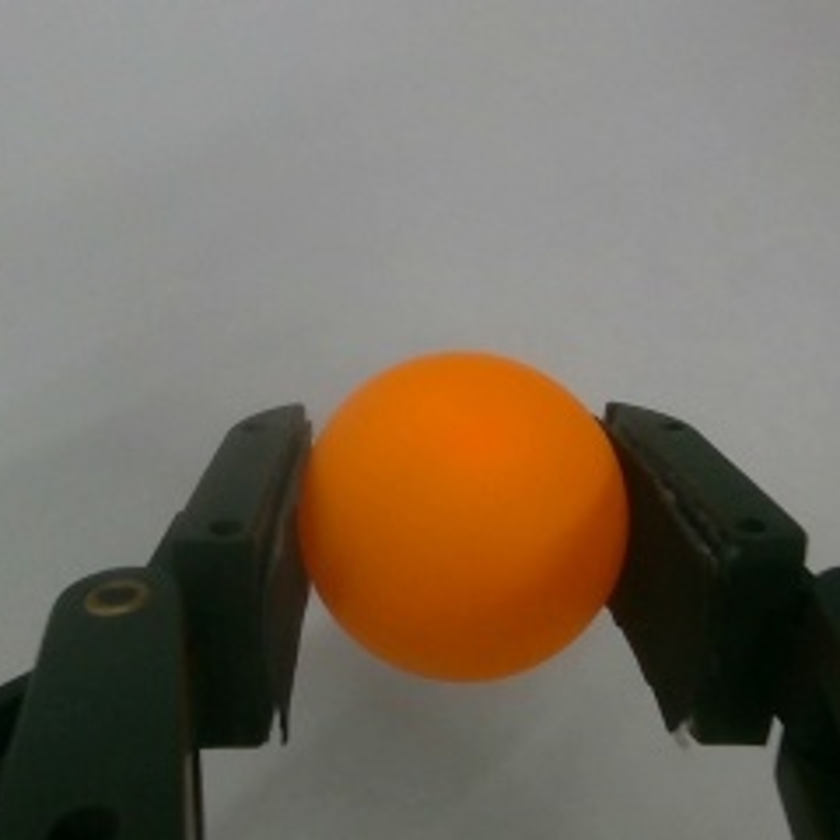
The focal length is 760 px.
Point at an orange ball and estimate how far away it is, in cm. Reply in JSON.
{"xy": [467, 498], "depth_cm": 6.9}
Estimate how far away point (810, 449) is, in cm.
18.5
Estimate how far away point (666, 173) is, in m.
0.219
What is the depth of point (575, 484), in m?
0.073
